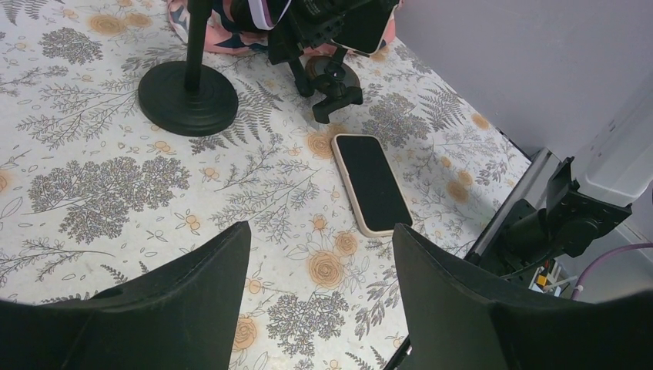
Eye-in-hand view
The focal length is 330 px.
**How far is the surface at column 121, row 176 from me, looking through this camera? In centimetres, please. A rough figure will do. Number only.**
32

**How far is the surface at column 42, row 167 from me, looking through this camera? In centimetres, please. A rough figure will do. Number only.**
30

**How far is the surface at column 423, row 113 from me, looking through this camera? In centimetres, please. A rough figure will do. Number only.**
58

**How far is the surface at column 105, row 220 from me, looking through this camera? In centimetres, please. A rough figure will do. Number only.**
30

**How far is the surface at column 246, row 183 from me, looking through this camera? In centimetres, please. A rough figure will do. Number only.**
37

**How far is the surface at column 382, row 217 from me, looking through this camera? In centimetres, please. A rough figure will do. Number only.**
40

**Estimate how far from the lens the surface at column 117, row 32 is. In centimetres, please. A rough figure will do. Number only.**
42

